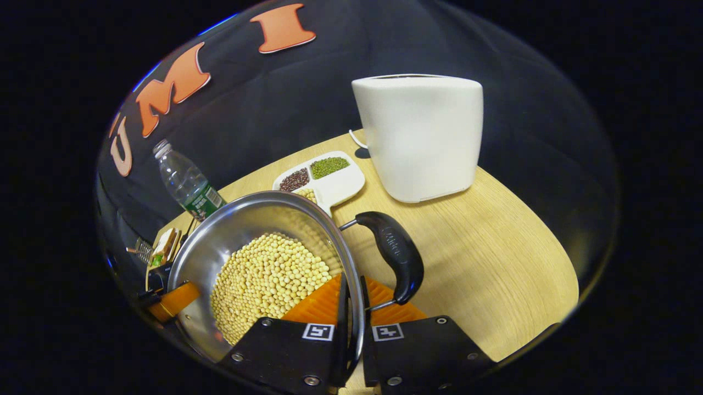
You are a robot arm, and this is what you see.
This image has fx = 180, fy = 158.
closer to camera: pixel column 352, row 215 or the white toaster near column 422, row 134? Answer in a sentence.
Between pixel column 352, row 215 and the white toaster near column 422, row 134, the one that comes first in depth is the white toaster near column 422, row 134.
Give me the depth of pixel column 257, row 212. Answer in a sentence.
Measured from the camera, pixel column 257, row 212 is 7.6 inches away.
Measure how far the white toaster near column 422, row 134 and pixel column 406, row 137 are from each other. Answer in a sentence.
From the white toaster near column 422, row 134 to pixel column 406, row 137 it is 0.6 inches.
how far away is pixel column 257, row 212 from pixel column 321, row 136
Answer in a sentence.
From pixel column 321, row 136 to pixel column 257, row 212 it is 16.3 inches.
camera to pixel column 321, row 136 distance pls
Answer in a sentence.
Pixel column 321, row 136 lies at roughly 20.6 inches from the camera.
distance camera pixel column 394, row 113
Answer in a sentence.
The z-distance from the camera to pixel column 394, row 113 is 5.2 inches.
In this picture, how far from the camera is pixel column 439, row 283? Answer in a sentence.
The distance between the camera and pixel column 439, row 283 comes out to 5.5 inches.
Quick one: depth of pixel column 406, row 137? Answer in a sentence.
By my estimate, pixel column 406, row 137 is 5.8 inches from the camera.
